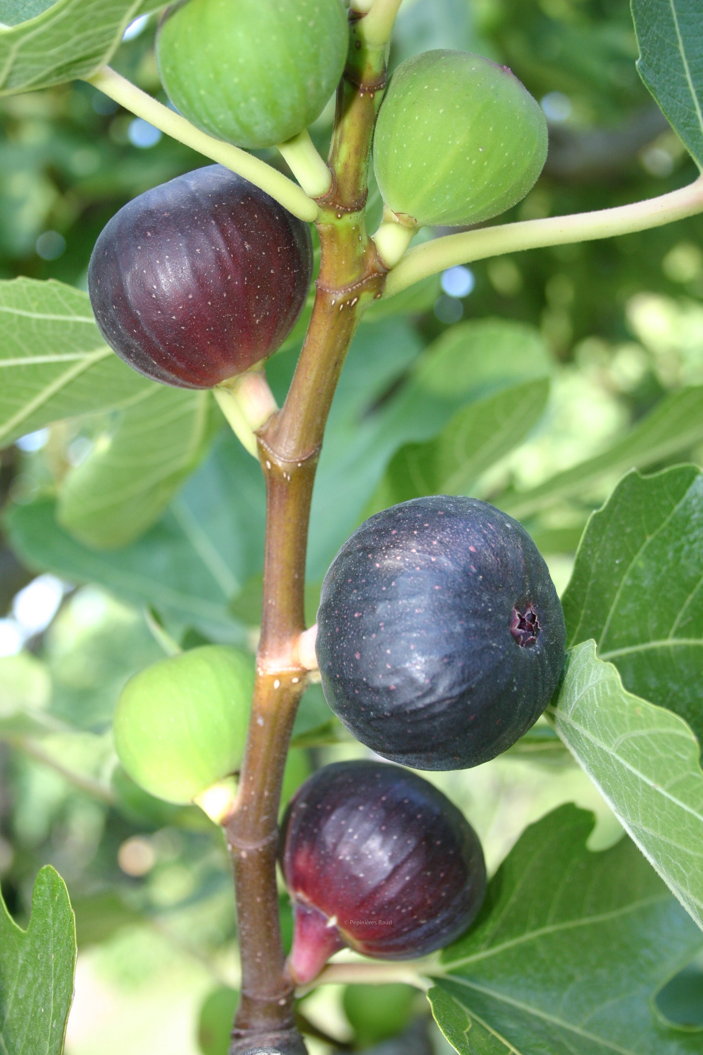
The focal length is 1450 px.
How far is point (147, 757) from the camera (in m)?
0.301
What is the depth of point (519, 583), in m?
0.258
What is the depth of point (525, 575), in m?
0.260
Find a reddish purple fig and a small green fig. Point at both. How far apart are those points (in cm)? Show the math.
Reddish purple fig: pixel (199, 279), depth: about 27.1 cm
Small green fig: pixel (458, 139), depth: about 25.1 cm
Difference in the image plane: about 5.1 cm
Depth difference = 27.1 - 25.1 = 2.0 cm
Straight-line distance = sqrt(difference in the image plane^2 + depth difference^2) = sqrt(5.1^2 + 2.0^2) = 5.5 cm
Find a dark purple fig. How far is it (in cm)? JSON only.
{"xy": [438, 632], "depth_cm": 24.9}
